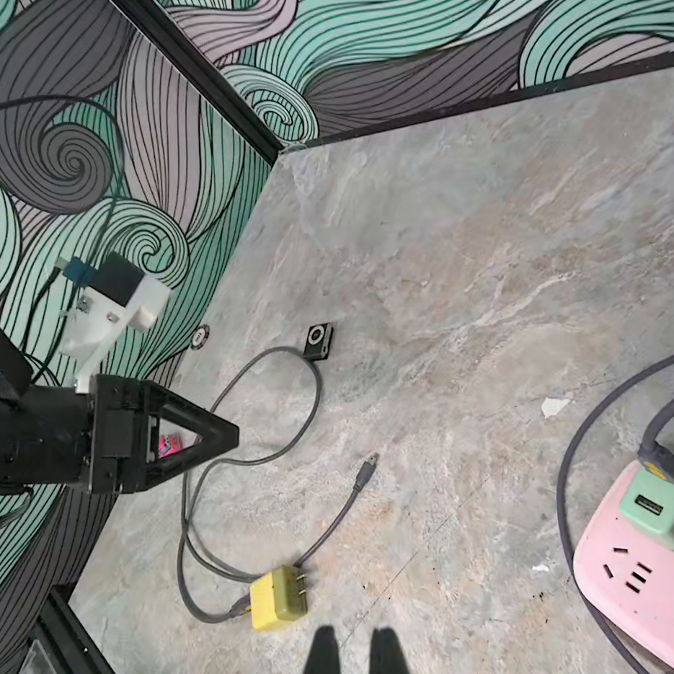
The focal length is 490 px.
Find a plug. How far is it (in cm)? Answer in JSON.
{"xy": [276, 593], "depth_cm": 42.3}
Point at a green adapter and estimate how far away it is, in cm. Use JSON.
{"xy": [661, 503], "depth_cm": 24.6}
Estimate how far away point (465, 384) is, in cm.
42.7
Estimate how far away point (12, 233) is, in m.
0.60
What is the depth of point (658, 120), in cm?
42.1
